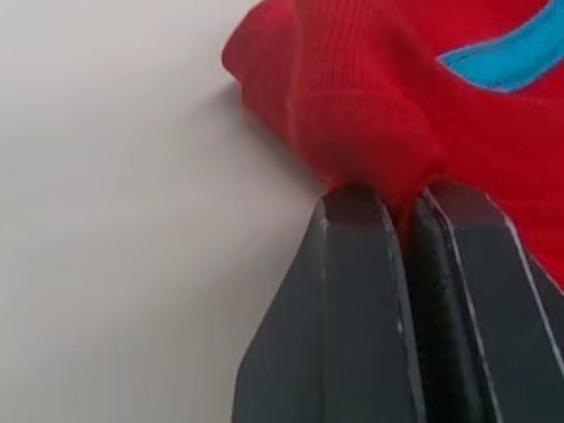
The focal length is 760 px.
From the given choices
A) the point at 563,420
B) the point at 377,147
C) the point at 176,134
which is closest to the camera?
the point at 563,420

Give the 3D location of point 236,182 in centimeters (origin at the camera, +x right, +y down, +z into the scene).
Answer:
(-0.9, -0.6, 15.0)

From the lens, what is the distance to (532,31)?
0.460 feet

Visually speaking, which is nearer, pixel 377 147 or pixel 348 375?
pixel 348 375

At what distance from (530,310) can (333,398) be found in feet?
0.066

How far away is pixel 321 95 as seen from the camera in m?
0.093

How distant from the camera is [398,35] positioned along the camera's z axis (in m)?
0.106

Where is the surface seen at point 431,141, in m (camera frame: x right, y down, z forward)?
(0.018, -0.008, 0.092)

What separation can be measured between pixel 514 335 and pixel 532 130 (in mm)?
70

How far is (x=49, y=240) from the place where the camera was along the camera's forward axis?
0.142 m

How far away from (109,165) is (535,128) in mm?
81

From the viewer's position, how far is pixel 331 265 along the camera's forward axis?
7.1 cm

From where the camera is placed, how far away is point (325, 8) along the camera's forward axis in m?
0.101

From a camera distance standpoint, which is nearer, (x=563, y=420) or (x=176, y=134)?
(x=563, y=420)

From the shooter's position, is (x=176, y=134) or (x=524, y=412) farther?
(x=176, y=134)

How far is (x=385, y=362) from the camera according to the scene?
61 millimetres

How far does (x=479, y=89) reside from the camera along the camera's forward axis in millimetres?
123

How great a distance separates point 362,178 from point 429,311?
20 millimetres

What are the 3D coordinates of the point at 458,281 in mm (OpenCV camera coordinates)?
(16, 6, 69)

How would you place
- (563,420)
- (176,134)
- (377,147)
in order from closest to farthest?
(563,420) → (377,147) → (176,134)

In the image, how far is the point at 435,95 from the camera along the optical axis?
0.113 metres
